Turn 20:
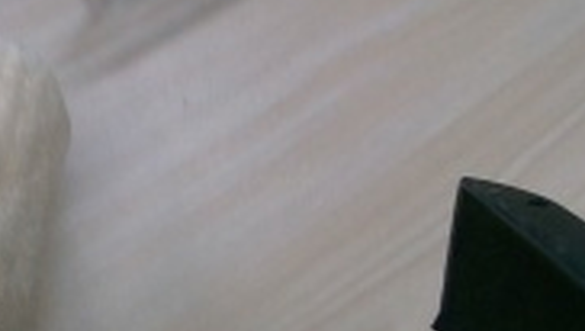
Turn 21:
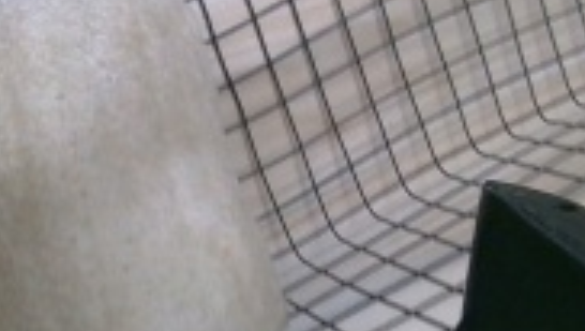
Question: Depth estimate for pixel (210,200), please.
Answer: Pixel (210,200) sits about 13 centimetres away.

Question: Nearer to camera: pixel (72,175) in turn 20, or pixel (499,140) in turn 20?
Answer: Should be pixel (72,175) in turn 20.

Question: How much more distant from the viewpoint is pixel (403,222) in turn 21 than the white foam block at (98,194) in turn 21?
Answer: Around 11 centimetres, I think.

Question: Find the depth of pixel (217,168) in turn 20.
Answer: Estimated at 21 centimetres.

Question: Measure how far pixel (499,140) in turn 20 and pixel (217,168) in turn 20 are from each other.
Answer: Around 10 centimetres.

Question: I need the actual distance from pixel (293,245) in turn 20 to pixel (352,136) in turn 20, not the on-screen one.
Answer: My estimate is 4 centimetres.

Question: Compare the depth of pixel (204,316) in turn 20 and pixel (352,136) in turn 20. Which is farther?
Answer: Pixel (352,136) in turn 20 sits farther back.

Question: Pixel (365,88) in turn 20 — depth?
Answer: About 24 centimetres.

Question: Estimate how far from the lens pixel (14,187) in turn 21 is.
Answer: About 12 centimetres.

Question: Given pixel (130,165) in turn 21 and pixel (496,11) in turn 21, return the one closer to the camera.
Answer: That would be pixel (130,165) in turn 21.

